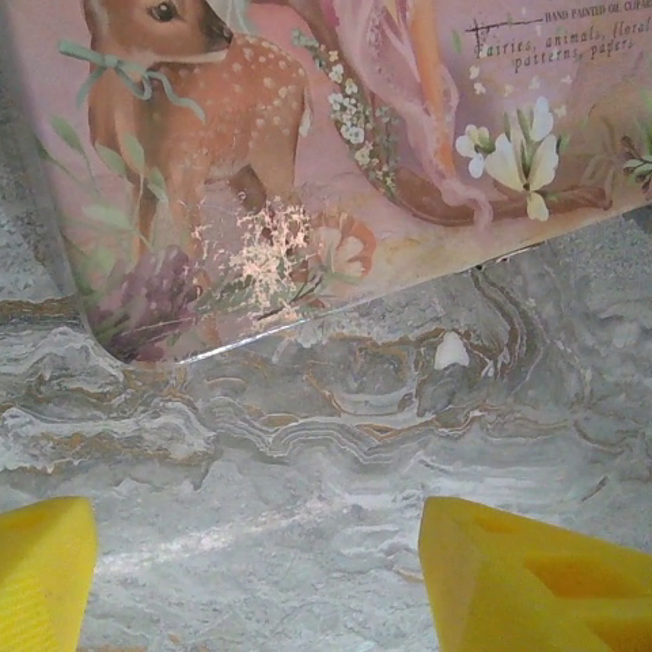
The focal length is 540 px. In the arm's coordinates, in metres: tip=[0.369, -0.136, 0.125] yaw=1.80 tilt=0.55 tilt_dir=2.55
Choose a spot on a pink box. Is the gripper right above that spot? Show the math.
Pink box: pixel (262, 166)
Spot straight below the gripper: (134, 400)
Offset right in the image ≈ 0.012 m
Offset up in the image ≈ 0.067 m
Image right, in the arm's axes = (cos(yaw), sin(yaw)) = (cos(1.80), sin(1.80)) = (-0.227, 0.974)
Image up, in the arm's axes = (-sin(yaw), cos(yaw)) = (-0.974, -0.227)
Move = offset right × image right + offset up × image up = 0.012 × (-0.227, 0.974) + 0.067 × (-0.974, -0.227) = (-0.068, -0.004) m
New position = tip + move = (0.369, -0.136) + (-0.068, -0.004) = (0.301, -0.140) m
Distance to move = √((-0.068)² + (-0.004)²) = 0.068 m
Lined up (within 0.02 m)? 0.068 ≥ 0.02, so no
